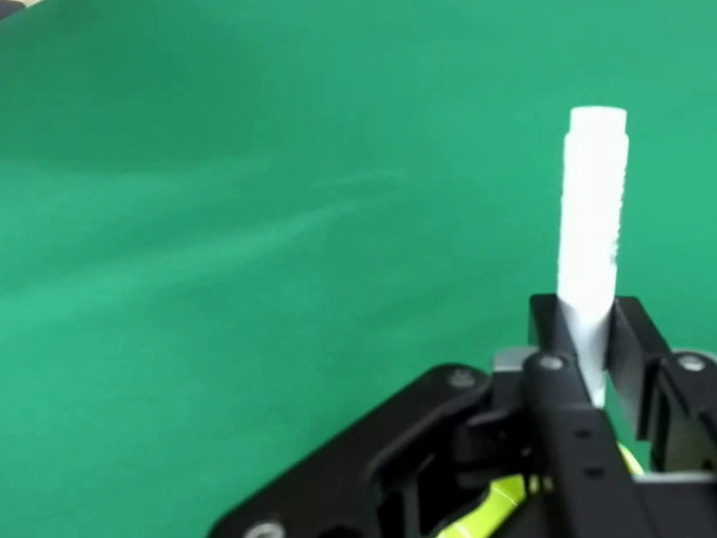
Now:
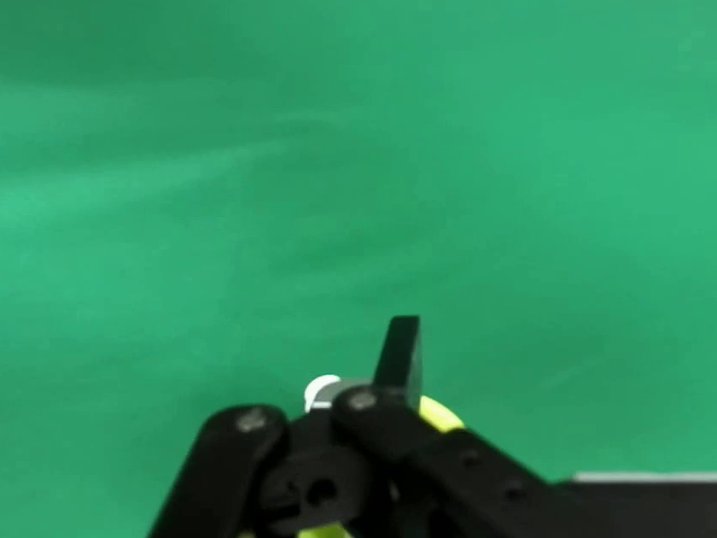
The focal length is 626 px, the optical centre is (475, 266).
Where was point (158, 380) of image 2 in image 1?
[265, 448]
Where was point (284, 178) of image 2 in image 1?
[362, 235]
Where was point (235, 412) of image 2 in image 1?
on the gripper
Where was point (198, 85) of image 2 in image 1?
[271, 158]
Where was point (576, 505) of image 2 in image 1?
on the gripper
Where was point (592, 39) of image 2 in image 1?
[634, 73]
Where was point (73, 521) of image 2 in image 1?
out of view
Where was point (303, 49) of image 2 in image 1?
[364, 114]
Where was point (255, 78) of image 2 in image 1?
[323, 145]
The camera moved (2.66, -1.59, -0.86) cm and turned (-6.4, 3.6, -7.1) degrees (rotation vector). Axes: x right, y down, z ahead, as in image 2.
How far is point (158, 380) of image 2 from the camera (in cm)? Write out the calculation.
In image 1: (265, 448)
Lens distortion: small
With the camera's turn undone = (265, 448) rotated by (6.4, -3.6, 7.1) degrees = (209, 348)
Shift in x = 209 - 158 = 51 px
Pixels from centre = 209 - 475 = -266 px
Depth = (focal length × move right - pixels from centre × move ahead) / shift = (626 × 2.66 - (-266) × (-0.86)) / 51 = (1665.16 - 228.76) / 51 = 1436.4 / 51 = 28.2 cm
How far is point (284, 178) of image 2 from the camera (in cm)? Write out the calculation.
In image 1: (362, 235)
Lens distortion: small
With the camera's turn undone = (362, 235) rotated by (6.4, -3.6, 7.1) degrees = (328, 147)
Shift in x = 328 - 284 = 44 px
Pixels from centre = 328 - 475 = -147 px
Depth = (focal length × move right - pixels from centre × move ahead) / shift = (626 × 2.66 - (-147) × (-0.86)) / 44 = (1665.16 - 126.42) / 44 = 1538.74 / 44 = 35.0 cm
